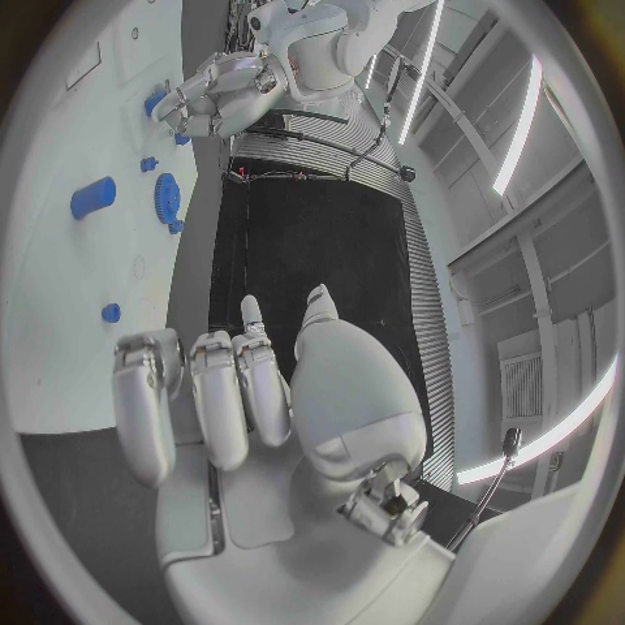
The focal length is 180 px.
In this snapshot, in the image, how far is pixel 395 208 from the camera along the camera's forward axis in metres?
1.292

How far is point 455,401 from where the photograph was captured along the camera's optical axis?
4.608ft

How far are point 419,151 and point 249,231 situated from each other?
10.665 feet

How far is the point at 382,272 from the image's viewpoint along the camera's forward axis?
1.191 m

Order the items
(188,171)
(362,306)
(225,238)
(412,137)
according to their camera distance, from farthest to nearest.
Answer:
(412,137) → (362,306) → (225,238) → (188,171)

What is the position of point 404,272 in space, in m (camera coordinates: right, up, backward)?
(0.785, 0.257, -1.284)

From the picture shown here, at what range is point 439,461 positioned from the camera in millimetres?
1252

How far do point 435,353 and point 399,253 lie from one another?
84.2 centimetres

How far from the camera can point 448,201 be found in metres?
2.111

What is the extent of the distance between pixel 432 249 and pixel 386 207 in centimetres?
86.9

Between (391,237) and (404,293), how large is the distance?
370 mm

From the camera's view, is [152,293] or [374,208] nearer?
[152,293]

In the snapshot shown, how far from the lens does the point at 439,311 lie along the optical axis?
58.49 inches

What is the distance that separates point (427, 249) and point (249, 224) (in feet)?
5.706

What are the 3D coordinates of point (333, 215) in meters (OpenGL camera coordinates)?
(0.175, 0.508, -1.077)

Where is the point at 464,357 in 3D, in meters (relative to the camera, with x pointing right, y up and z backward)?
(1.860, -0.426, -1.568)

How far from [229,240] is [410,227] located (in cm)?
163.2

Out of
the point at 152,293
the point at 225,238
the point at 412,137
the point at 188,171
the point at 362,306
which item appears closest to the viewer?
the point at 152,293

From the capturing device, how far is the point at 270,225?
92.9 cm

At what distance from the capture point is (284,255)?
37.23 inches

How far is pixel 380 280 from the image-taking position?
3.879ft

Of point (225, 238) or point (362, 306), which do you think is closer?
point (225, 238)
